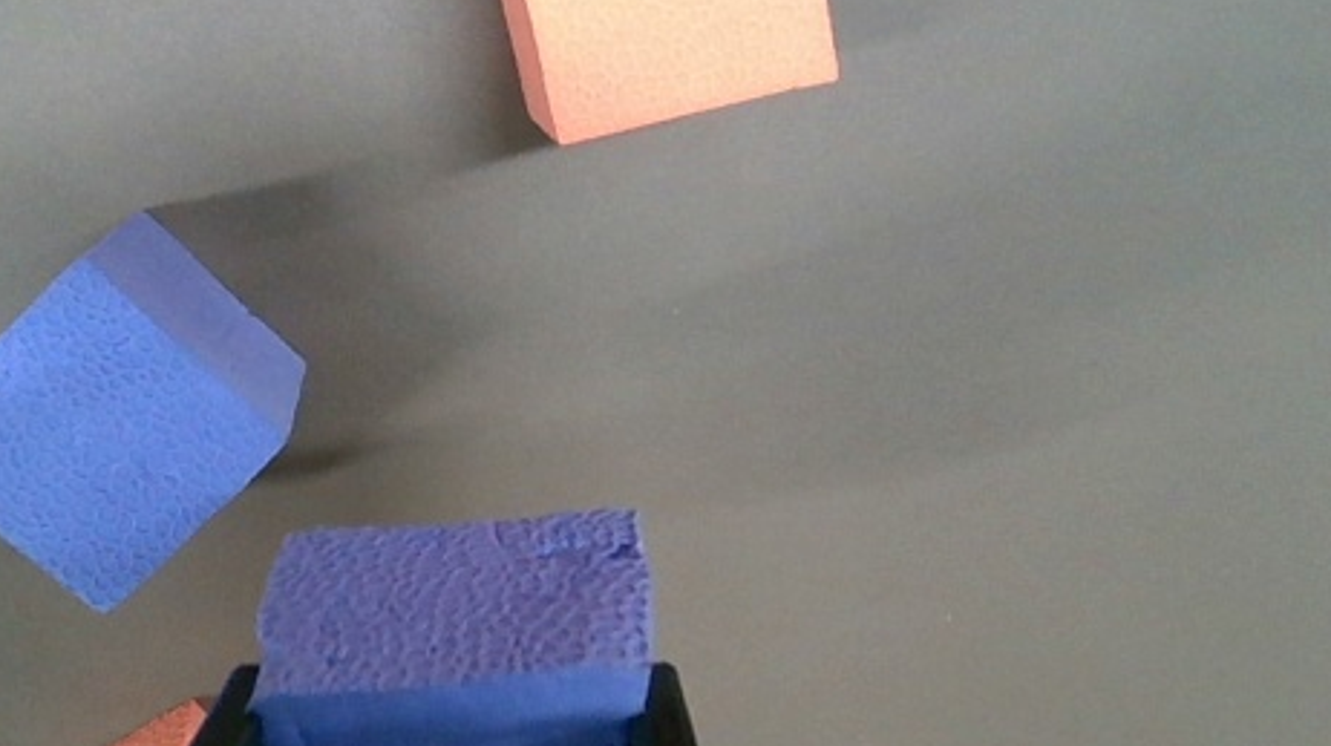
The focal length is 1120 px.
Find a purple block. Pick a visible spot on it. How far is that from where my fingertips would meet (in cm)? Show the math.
Where the fingertips would meet: at (454, 715), depth ~ 16.4 cm
Purple block: at (122, 413), depth ~ 23.7 cm
Ahead = object depth - fingertip depth = 23.7 - 16.4 = 7.3 cm
Right of the fingertips ~ -7.6 cm
Down from the fingertips ~ -3.8 cm
Distance = sqrt(ahead**2 + right**2 + down**2) = sqrt(7.3**2 + (-7.6)**2 + (-3.8)**2) = 11.2 cm
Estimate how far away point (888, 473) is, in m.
0.322
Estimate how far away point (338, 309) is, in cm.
29.3
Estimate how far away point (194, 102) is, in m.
0.275
